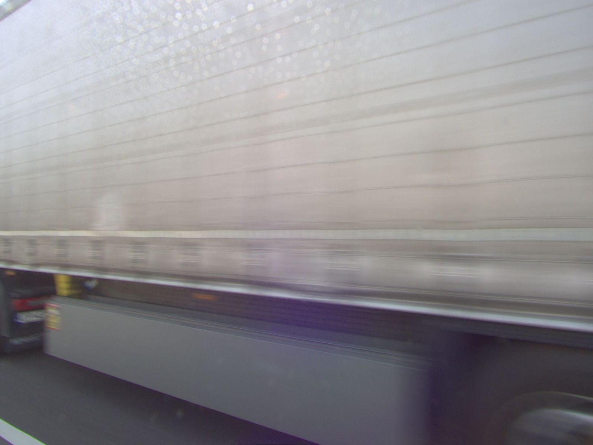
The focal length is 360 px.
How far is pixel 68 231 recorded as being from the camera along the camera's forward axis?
323cm

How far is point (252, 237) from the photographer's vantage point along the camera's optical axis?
7.04 feet

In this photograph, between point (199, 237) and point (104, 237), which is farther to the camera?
point (104, 237)

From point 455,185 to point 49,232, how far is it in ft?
11.6

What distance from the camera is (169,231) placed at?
2.53 m

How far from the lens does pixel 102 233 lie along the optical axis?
3.02m

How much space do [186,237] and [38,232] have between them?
212 cm

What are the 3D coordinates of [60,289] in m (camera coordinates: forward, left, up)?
(4.29, 2.90, -0.80)

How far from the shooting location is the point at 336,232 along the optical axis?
77.2 inches

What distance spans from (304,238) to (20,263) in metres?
3.41

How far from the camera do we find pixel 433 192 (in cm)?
177

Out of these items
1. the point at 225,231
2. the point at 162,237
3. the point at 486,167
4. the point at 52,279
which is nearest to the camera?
the point at 486,167

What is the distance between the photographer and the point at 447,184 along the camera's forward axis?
1.75 m

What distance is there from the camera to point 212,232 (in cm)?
236

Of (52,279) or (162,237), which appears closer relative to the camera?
(162,237)

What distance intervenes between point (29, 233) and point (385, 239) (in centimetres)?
365

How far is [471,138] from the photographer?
68.7 inches

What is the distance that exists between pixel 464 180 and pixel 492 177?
109 millimetres

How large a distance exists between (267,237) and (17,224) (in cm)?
323

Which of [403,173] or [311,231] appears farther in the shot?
[311,231]

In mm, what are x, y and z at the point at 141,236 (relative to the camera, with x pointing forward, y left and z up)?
(2644, 1154, -96)

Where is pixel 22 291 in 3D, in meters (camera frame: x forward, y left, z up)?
(3.92, 3.10, -0.75)

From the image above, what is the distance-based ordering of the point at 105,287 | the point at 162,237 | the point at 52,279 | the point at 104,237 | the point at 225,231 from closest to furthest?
1. the point at 225,231
2. the point at 162,237
3. the point at 104,237
4. the point at 105,287
5. the point at 52,279
